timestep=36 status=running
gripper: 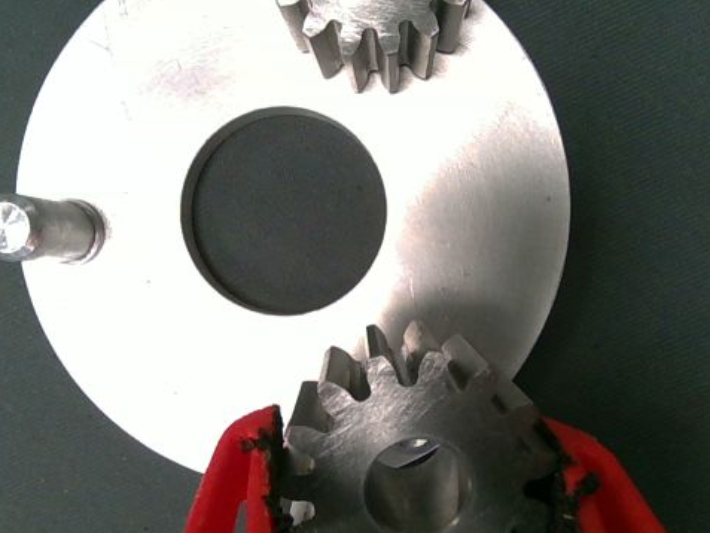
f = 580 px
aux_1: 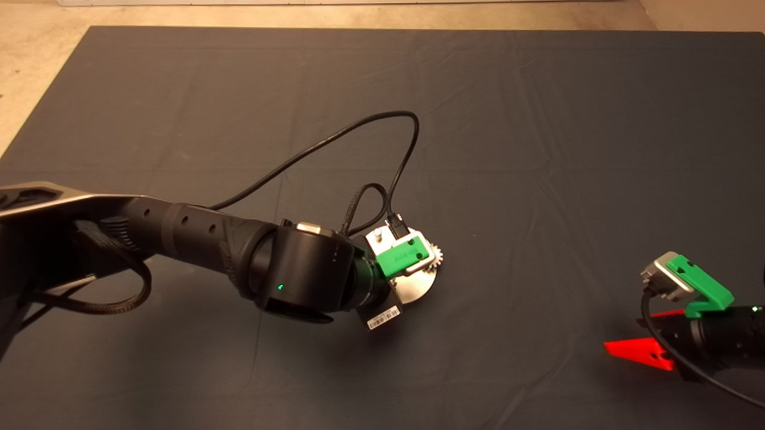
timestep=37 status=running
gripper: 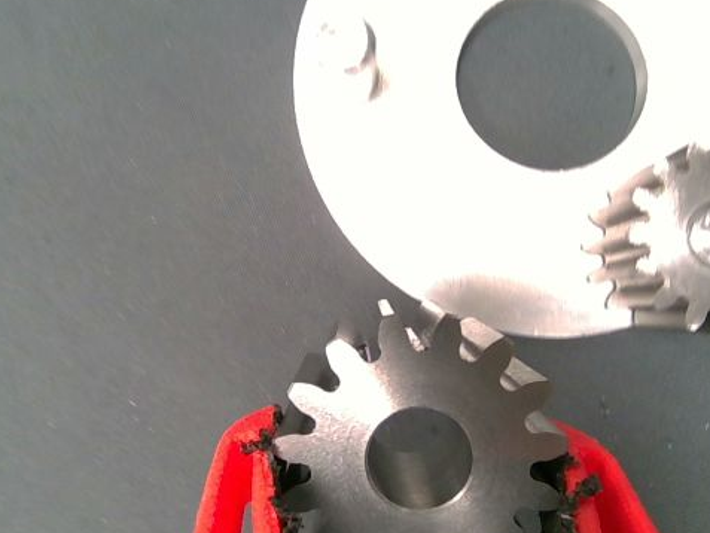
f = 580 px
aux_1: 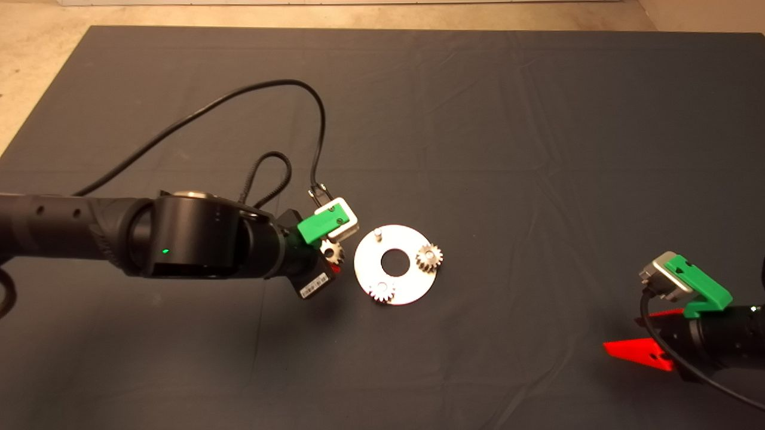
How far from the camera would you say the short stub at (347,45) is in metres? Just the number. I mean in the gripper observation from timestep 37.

0.131

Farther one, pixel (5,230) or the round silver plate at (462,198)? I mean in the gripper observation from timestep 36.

round silver plate at (462,198)

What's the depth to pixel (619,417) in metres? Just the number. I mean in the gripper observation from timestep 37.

0.151

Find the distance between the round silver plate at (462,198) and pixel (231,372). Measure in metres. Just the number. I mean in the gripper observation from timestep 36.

0.069

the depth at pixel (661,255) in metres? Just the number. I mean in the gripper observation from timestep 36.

0.141

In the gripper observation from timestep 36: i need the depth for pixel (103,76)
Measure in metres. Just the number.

0.141

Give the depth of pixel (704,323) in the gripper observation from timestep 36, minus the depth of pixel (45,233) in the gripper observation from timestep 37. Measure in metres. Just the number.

-0.021

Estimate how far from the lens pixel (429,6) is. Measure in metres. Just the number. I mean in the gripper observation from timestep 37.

0.158

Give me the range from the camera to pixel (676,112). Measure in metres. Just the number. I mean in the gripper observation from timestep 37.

0.153

